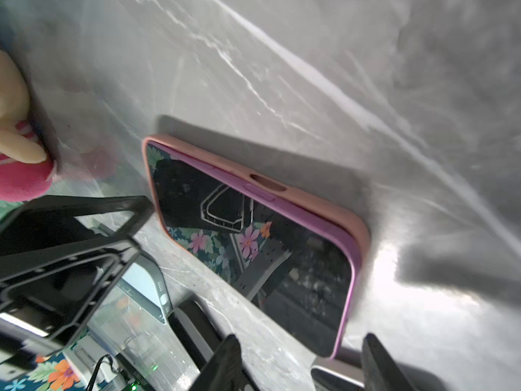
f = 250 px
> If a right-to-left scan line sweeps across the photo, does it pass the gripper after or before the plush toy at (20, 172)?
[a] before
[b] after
a
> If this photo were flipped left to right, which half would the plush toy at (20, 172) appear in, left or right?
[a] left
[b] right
b
